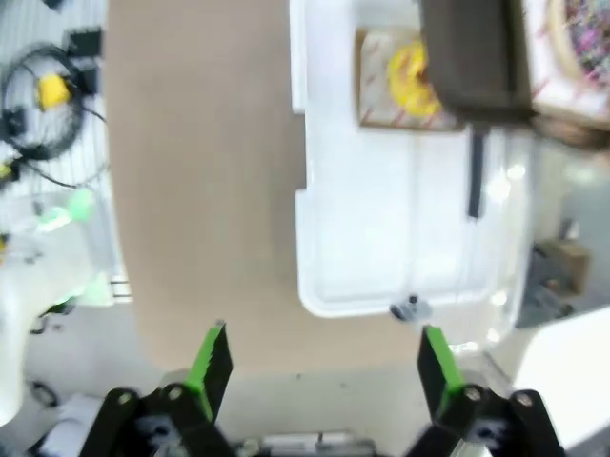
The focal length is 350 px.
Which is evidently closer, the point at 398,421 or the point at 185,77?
the point at 185,77

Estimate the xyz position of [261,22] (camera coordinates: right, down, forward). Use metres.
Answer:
(-0.056, -0.271, 0.375)

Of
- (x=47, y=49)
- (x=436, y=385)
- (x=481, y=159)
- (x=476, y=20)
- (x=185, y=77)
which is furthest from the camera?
(x=47, y=49)

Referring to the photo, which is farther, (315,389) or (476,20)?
(315,389)

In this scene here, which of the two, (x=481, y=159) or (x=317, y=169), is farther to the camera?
(x=317, y=169)

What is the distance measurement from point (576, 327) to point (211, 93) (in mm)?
861

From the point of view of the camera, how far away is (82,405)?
4.992 ft

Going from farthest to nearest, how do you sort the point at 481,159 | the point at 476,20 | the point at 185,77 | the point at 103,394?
the point at 103,394 > the point at 185,77 > the point at 481,159 > the point at 476,20

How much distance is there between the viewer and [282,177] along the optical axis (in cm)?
44.0

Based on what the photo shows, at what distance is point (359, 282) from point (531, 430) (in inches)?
16.48

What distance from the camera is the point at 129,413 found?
81 mm

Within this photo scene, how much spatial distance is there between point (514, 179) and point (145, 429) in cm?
53.5

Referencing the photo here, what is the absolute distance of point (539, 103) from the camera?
178 mm

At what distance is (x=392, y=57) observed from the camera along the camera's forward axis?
380 mm

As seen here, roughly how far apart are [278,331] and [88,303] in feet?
1.374

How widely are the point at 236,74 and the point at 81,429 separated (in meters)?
1.901

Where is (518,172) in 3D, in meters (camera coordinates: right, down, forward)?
(0.319, -0.097, 0.444)

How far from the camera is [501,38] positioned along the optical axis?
17.7 centimetres

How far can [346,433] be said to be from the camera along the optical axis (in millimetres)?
1774

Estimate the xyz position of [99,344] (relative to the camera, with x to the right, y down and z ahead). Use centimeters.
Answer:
(-106.0, 54.8, 150.0)

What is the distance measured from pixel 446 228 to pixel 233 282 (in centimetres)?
31.6

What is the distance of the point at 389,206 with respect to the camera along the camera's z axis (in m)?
0.455

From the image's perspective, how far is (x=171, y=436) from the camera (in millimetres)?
91
